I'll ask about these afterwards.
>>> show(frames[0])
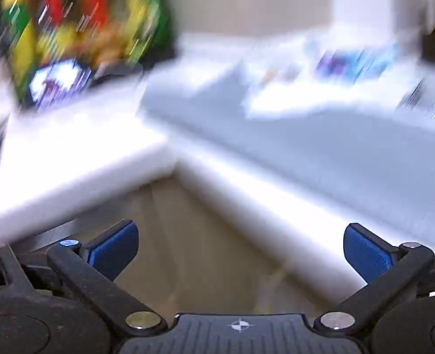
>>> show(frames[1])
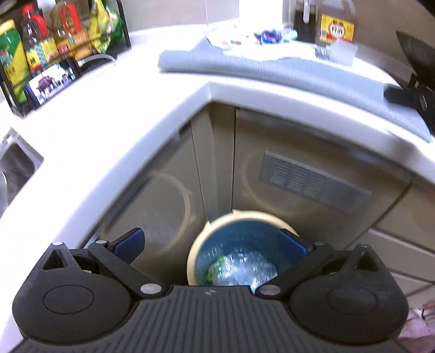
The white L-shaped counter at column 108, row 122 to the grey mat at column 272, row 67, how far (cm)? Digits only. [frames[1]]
23.8

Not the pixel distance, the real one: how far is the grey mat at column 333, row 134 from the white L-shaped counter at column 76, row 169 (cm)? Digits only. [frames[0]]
30.4

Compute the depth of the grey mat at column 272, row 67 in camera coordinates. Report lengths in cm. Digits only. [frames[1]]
25.1

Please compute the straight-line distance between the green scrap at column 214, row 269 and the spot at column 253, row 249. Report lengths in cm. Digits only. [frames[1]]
13.9

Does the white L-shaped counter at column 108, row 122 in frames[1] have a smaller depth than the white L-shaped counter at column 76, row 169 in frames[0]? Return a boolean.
True

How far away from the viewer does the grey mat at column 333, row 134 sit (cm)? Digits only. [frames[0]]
33.6

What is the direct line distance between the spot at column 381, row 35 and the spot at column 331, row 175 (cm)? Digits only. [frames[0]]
46.0

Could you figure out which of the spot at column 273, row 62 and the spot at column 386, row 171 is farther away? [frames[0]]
spot at column 273, row 62

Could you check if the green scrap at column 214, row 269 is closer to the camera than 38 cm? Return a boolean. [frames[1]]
False

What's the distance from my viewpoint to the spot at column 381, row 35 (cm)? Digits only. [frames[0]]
55.0

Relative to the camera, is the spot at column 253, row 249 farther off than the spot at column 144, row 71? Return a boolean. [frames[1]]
True

